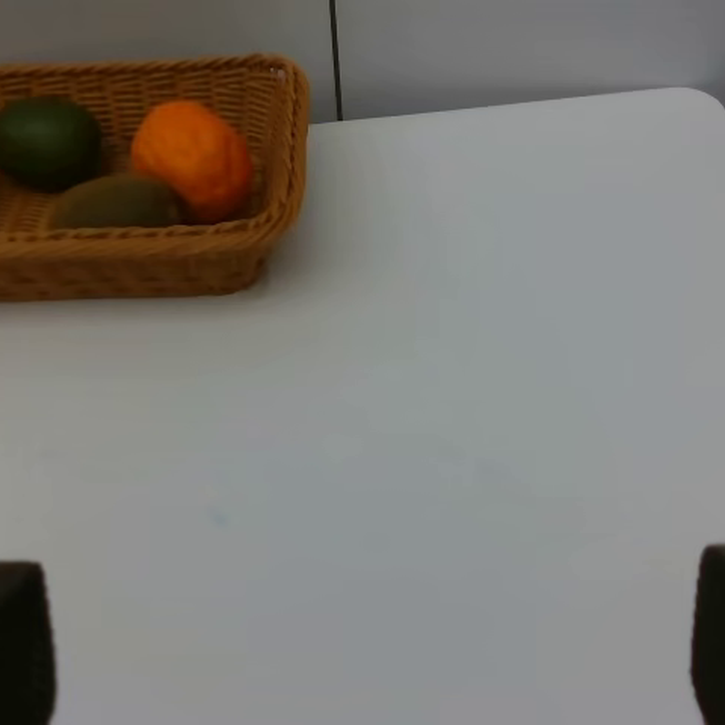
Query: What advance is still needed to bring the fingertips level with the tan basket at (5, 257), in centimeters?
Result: Around 38.7 cm to go.
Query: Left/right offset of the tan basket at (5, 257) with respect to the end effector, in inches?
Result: 7.3 in to the left, more or less.
